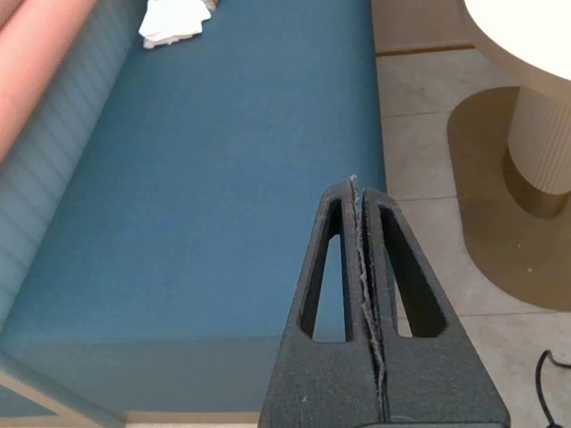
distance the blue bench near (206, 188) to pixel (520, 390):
78.5 centimetres
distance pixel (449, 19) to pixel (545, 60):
138.0 centimetres
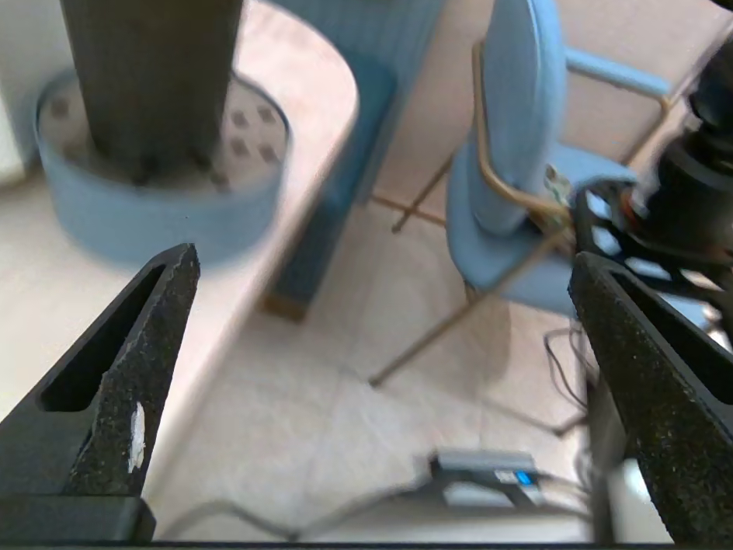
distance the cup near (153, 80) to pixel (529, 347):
139.3 centimetres
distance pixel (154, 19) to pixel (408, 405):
111.9 centimetres
